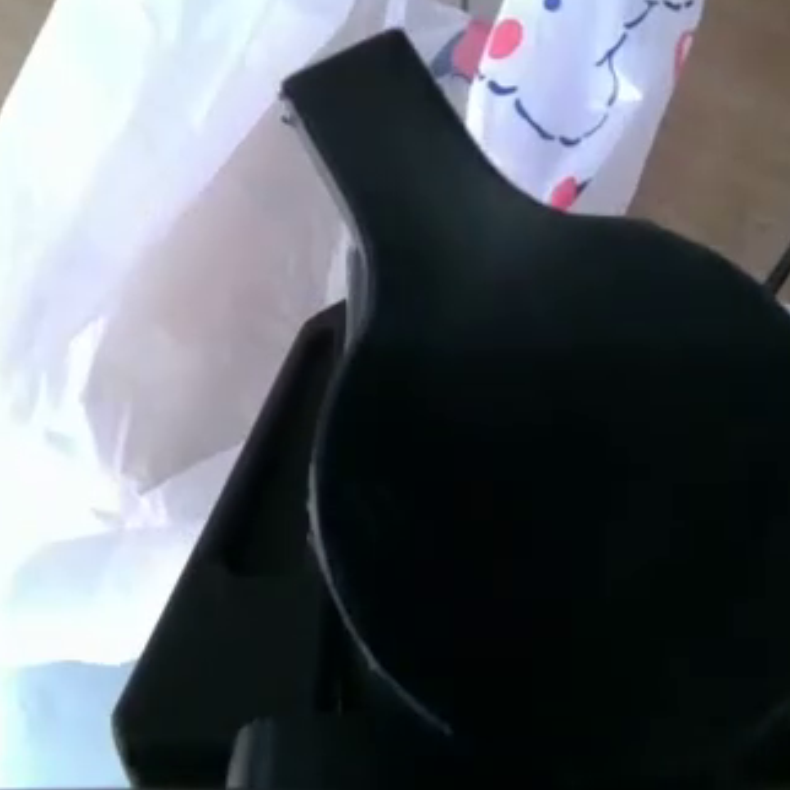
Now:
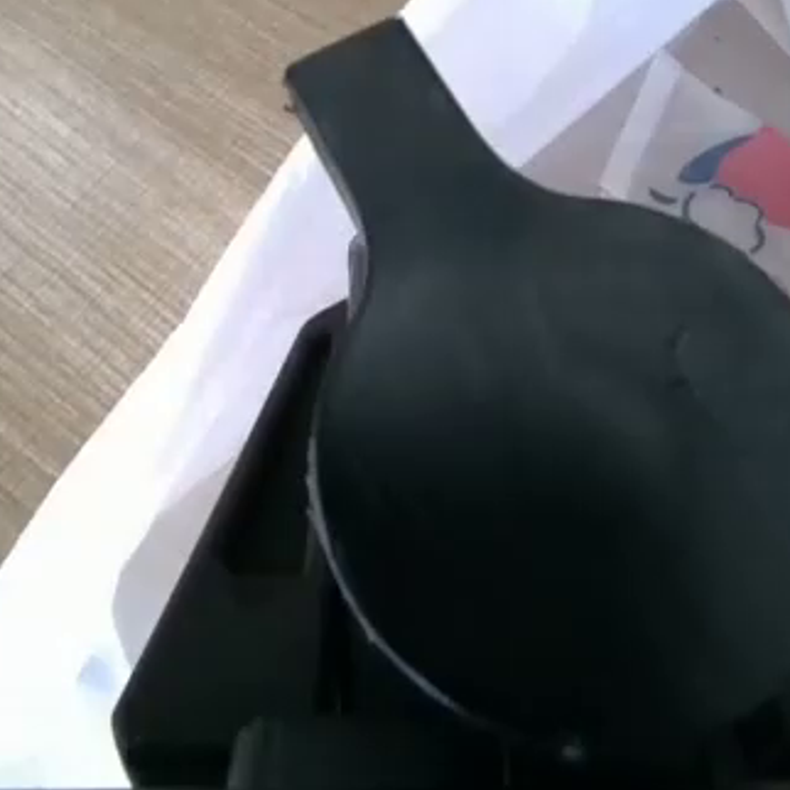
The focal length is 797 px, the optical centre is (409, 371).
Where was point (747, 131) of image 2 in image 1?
[464, 29]
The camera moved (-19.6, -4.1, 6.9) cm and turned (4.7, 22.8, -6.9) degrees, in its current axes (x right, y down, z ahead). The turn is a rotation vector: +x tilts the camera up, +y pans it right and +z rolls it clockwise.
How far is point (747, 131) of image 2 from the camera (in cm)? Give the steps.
In image 1: (464, 29)
Lens distortion: small
With the camera's turn undone = (464, 29) rotated by (-4.7, -22.8, 6.9) degrees = (180, 81)
Shift in x = 180 - 747 = -567 px
Pixels from centre = 180 - 409 = -229 px
Depth = (focal length * move right - pixels from centre * move ahead) / shift = (797 * (-19.6) - (-229) * 6.9) / (-567) = (-15621.2 - (-1580.1)) / (-567) = -14041.1 / (-567) = 24.8 cm
